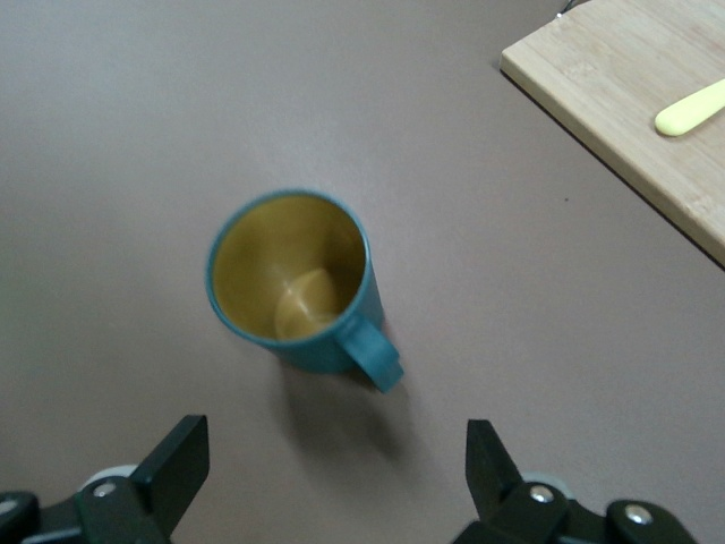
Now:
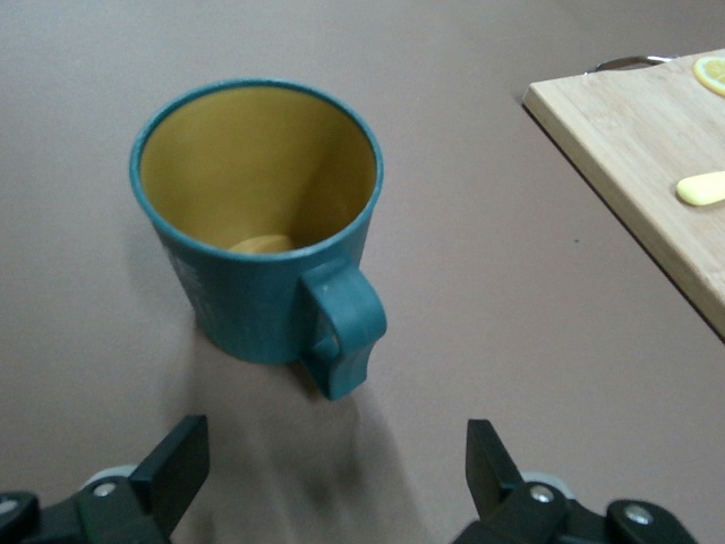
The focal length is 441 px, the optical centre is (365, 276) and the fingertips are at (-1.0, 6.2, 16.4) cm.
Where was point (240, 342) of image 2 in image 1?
[310, 367]
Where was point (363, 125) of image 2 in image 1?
[347, 209]
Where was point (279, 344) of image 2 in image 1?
[336, 364]
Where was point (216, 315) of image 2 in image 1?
[289, 361]
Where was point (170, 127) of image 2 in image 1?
[223, 250]
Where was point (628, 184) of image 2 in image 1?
[606, 132]
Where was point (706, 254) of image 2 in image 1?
[686, 184]
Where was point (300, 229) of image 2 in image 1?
[331, 262]
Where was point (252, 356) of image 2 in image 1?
[320, 371]
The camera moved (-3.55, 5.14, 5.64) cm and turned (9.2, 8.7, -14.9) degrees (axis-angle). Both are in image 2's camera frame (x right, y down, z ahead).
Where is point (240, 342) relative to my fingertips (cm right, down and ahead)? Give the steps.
Same point in image 1: (310, 367)
Lens distortion: small
Corrected for the turn = (310, 367) rotated by (-9.2, -8.7, 14.9) degrees = (203, 420)
Parallax in y = 420 - 342 = 78 px
Pixels from centre = 420 - 276 = 144 px
Depth = (focal length * move down - pixels from centre * move ahead) / parallax = (441 * 5.14 - 144 * 5.64) / 78 = (2266.74 - 812.16) / 78 = 1454.58 / 78 = 18.6 cm
Right of the camera = (x - centre x) * depth / focal length = (240 - 365) * 18.6 / 441 = -5.3 cm
Down from the camera = (y - centre y) * depth / focal length = (342 - 276) * 18.6 / 441 = 2.8 cm
Offset = (right, down, depth) - fingertips = (-5.3, 2.8, 18.6) - (-1.0, 6.2, 16.4) = (-4.3, -3.4, 2.2) cm
Between the fingers? no
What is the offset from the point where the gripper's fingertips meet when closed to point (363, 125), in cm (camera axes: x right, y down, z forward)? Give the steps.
Same point in image 1: (347, 209)
Lens distortion: small
Corrected for the turn = (347, 209) rotated by (-9.2, -8.7, 14.9) degrees = (289, 268)
Parallax in y = 268 - 125 = 143 px
Pixels from centre = 268 - 276 = -8 px
Depth = (focal length * move down - pixels from centre * move ahead) / parallax = (441 * 5.14 - (-8) * 5.64) / 143 = (2266.74 - (-45.12)) / 143 = 2311.86 / 143 = 16.2 cm
Right of the camera = (x - centre x) * depth / focal length = (363 - 365) * 16.2 / 441 = -0.1 cm
Down from the camera = (y - centre y) * depth / focal length = (125 - 276) * 16.2 / 441 = -5.5 cm
Offset = (right, down, depth) - fingertips = (-0.1, -5.5, 16.2) - (-1.0, 6.2, 16.4) = (0.9, -11.7, -0.2) cm
Between the fingers? no
